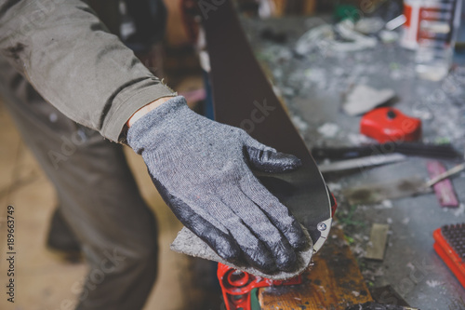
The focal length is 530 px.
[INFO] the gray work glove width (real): 0.12 metres.
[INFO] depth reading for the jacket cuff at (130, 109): 0.59 metres.
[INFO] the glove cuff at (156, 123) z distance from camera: 0.60 metres.
